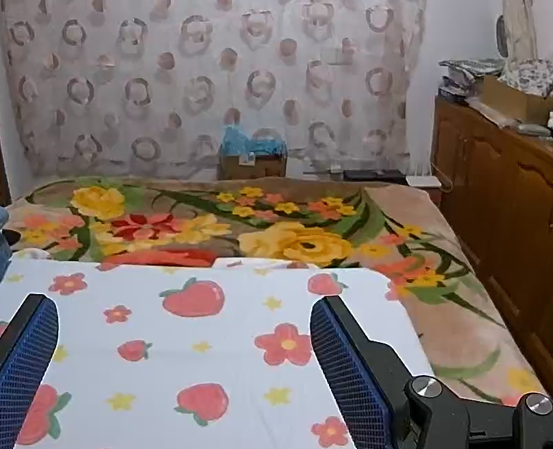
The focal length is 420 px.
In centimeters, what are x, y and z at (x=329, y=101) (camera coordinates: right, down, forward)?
(29.0, -63.0, 218.2)

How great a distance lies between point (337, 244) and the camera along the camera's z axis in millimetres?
1275

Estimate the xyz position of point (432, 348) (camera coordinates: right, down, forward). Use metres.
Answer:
(0.332, 0.254, 0.833)

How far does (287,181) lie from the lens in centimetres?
166.0

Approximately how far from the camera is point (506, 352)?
807 millimetres

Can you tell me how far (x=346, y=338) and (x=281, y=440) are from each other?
295 millimetres

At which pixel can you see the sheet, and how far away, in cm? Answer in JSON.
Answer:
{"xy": [187, 410], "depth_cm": 38.3}

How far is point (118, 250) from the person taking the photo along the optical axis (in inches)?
45.51

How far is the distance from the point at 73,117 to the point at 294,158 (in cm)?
123.0

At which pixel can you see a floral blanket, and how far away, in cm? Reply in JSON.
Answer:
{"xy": [222, 224], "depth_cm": 135.7}

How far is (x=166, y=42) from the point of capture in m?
2.01

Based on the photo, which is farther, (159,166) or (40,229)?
(159,166)

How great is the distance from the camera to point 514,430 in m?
0.08

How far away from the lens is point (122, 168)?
89.49 inches

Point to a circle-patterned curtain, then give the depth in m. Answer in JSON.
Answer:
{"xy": [207, 26], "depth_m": 1.997}

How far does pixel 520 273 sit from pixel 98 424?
163.8 centimetres

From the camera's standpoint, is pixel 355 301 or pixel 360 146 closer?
pixel 355 301

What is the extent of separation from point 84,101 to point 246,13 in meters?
0.99

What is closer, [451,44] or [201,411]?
[201,411]

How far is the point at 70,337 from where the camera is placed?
45.8 centimetres

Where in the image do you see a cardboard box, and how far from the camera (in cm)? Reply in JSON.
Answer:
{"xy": [251, 160], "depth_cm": 207.0}
